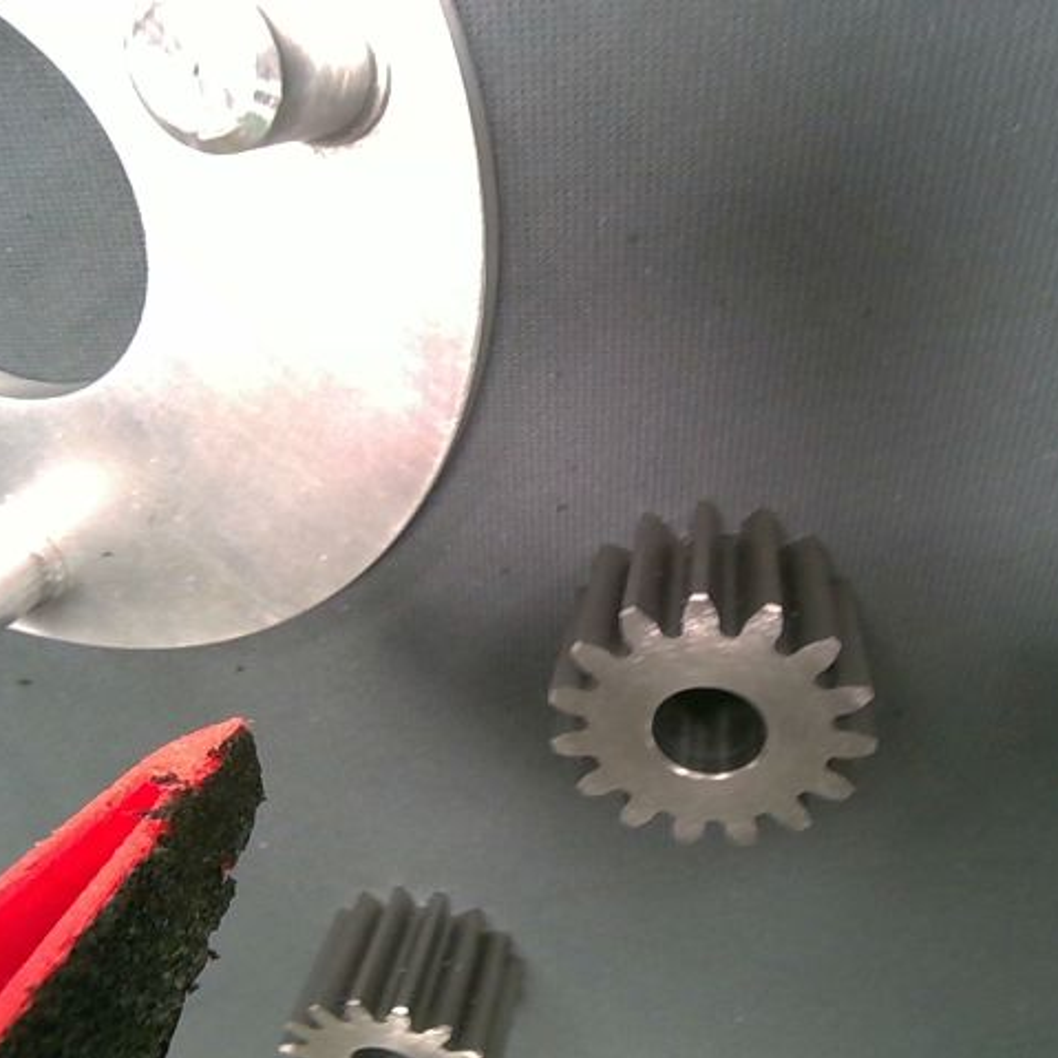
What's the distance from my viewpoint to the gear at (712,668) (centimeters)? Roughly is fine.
Somewhere near 11 cm.
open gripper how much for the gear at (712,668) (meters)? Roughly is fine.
Somewhere near 0.04 m.
